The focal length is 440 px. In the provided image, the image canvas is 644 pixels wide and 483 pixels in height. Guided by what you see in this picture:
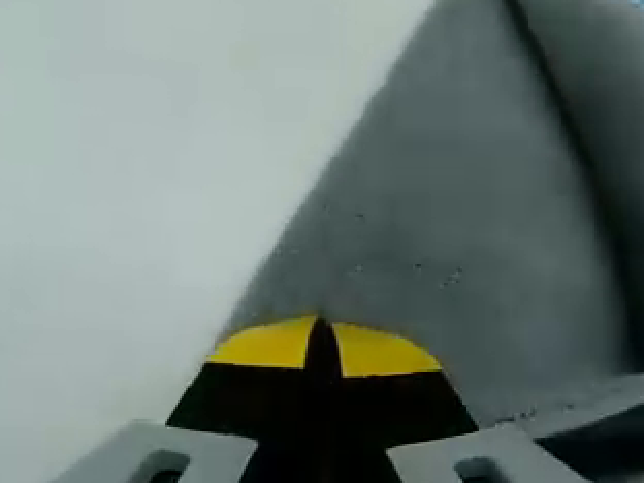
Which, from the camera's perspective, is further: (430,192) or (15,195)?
(430,192)

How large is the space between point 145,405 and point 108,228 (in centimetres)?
5.5

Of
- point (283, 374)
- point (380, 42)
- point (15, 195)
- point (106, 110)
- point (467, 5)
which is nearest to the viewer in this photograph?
point (283, 374)

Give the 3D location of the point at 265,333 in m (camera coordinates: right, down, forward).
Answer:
(-0.014, 0.024, 0.111)

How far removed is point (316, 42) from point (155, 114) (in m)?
0.085

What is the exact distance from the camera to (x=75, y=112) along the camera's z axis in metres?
0.134

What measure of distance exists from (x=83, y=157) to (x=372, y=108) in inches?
4.54

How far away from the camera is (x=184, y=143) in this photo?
144mm

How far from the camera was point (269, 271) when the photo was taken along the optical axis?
0.134m

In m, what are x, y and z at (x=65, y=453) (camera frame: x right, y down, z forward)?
(-0.068, 0.063, 0.095)

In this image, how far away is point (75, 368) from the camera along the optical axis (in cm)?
10.5

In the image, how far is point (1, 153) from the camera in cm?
11.9

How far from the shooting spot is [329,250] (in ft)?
0.459

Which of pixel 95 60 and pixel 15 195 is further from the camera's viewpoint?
pixel 95 60

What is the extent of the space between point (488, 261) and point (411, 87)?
8.5 centimetres

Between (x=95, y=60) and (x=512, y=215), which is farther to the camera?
(x=512, y=215)

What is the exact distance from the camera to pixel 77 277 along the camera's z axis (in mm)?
115

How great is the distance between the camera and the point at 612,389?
143 mm

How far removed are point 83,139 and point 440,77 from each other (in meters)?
0.159

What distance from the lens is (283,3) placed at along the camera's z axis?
19.1cm

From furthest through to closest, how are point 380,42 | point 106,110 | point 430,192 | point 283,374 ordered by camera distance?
point 380,42
point 430,192
point 106,110
point 283,374

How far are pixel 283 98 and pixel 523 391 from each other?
14.3cm

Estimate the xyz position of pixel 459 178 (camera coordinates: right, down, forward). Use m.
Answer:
(0.055, -0.024, 0.168)
